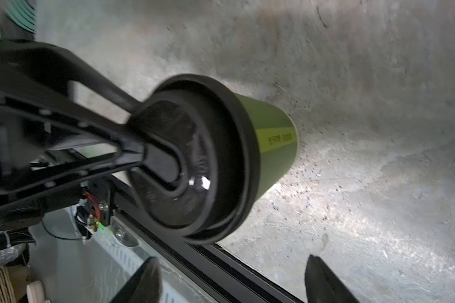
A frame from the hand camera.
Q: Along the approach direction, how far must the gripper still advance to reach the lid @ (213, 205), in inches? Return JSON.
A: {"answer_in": 0.8}
